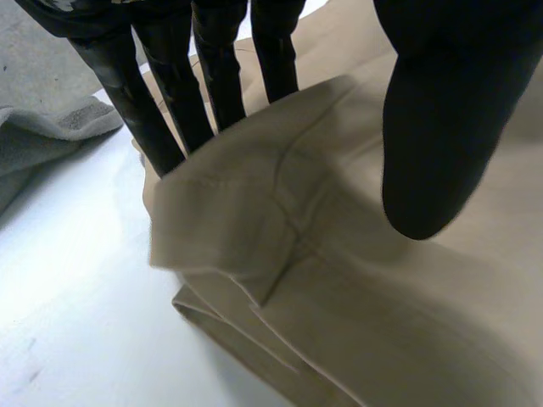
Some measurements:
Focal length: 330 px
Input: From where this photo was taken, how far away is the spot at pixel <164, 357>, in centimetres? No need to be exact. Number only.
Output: 16
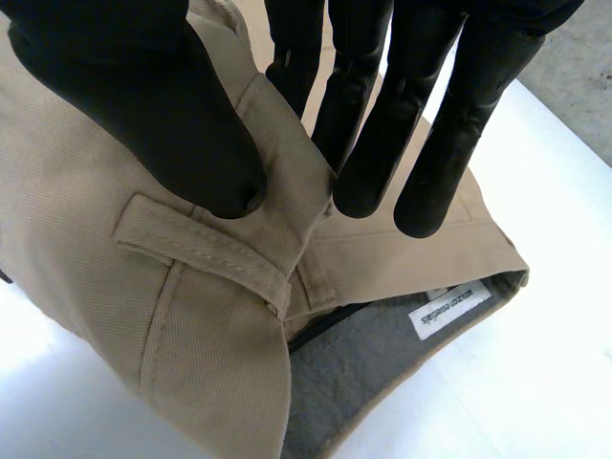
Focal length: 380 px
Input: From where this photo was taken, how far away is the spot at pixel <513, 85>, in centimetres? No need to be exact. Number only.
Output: 58
